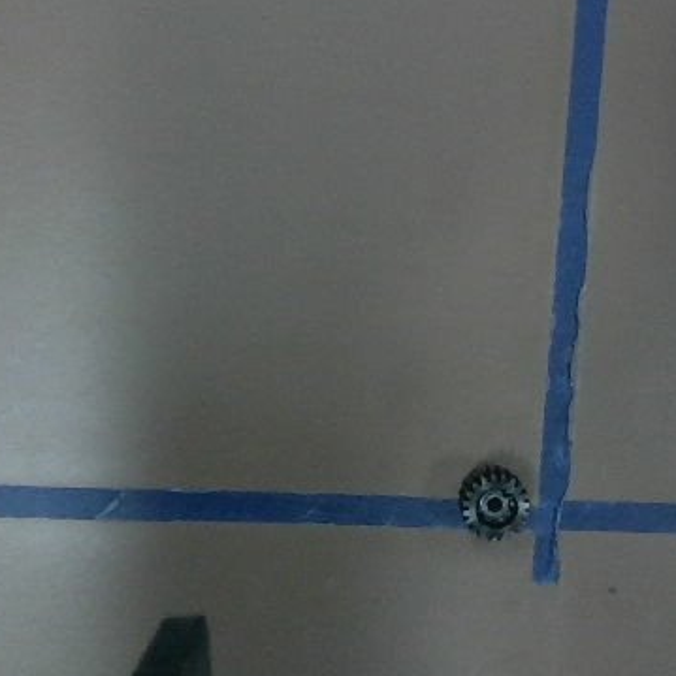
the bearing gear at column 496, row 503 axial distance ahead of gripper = 0.116 metres.
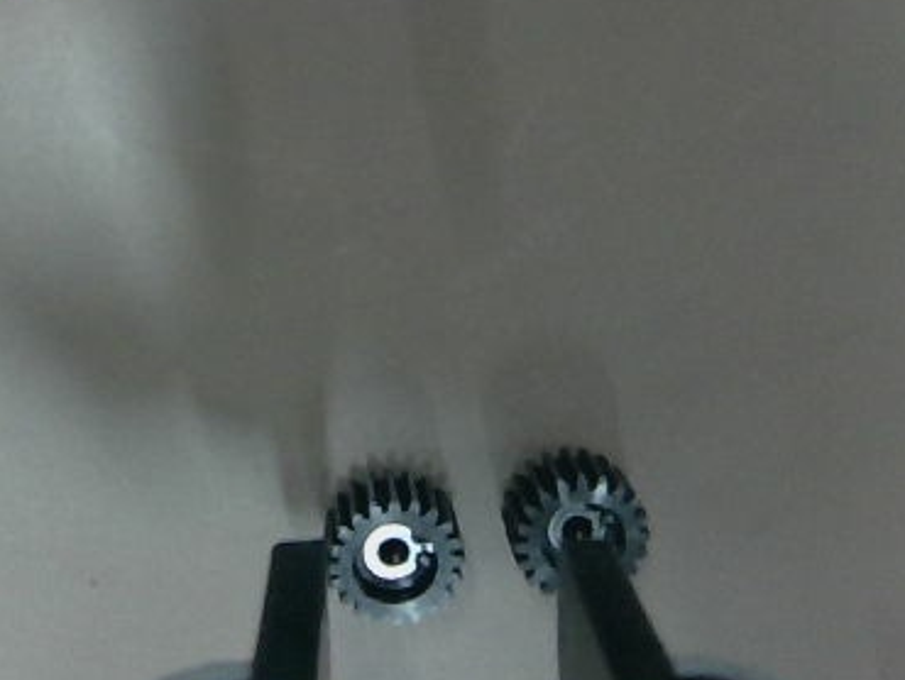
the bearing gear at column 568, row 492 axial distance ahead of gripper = 0.016 metres.
